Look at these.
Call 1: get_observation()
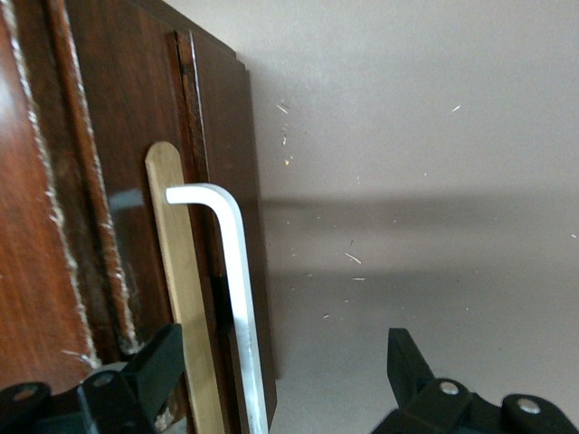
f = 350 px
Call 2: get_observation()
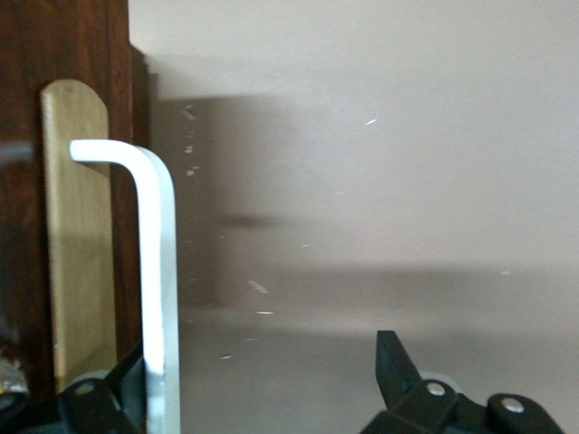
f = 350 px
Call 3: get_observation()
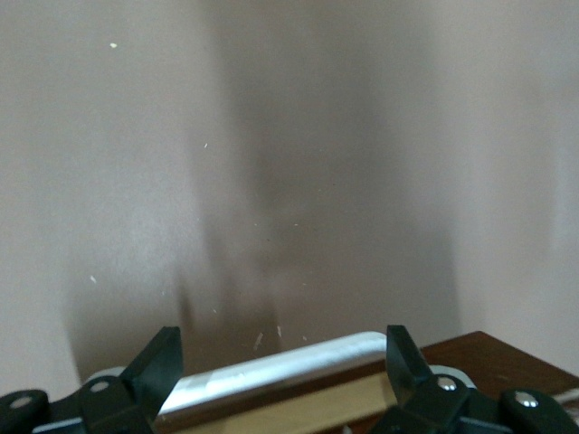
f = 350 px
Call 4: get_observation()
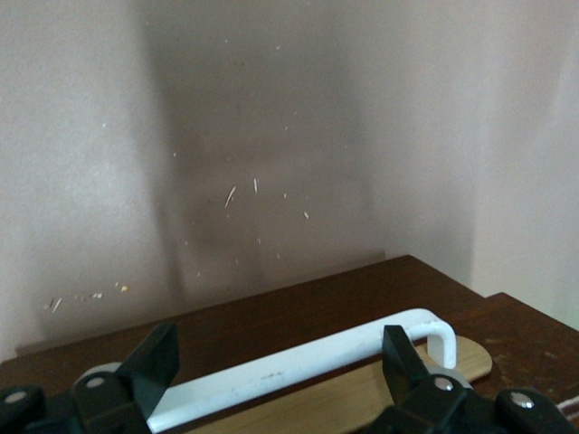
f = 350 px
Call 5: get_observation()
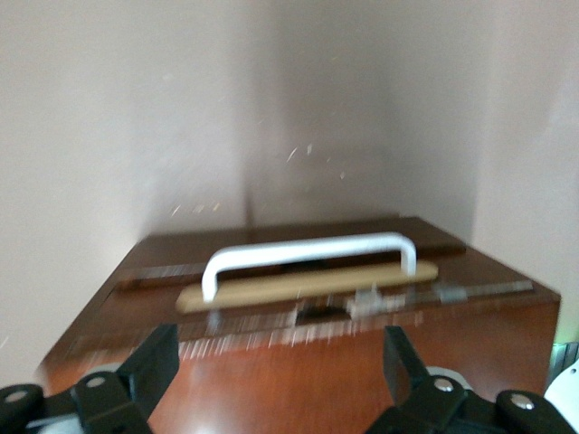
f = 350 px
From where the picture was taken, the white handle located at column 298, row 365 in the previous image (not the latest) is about 15.2 cm away.
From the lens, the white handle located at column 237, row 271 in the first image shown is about 16.9 cm away.
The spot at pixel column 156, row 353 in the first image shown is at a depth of 12.9 cm.
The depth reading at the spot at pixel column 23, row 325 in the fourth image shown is 24.6 cm.
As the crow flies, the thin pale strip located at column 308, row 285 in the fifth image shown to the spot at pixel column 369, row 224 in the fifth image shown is 17.7 cm.
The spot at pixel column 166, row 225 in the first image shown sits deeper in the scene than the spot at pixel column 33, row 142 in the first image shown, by 5.4 cm.
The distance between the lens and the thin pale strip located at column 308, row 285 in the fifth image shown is 26.1 cm.
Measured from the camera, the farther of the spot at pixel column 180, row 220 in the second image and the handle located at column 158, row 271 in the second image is the spot at pixel column 180, row 220 in the second image.
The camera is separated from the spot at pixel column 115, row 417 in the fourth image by 8.9 cm.
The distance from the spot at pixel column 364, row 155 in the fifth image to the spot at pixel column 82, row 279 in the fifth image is 35.5 cm.
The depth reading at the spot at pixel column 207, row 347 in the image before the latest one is 23.4 cm.
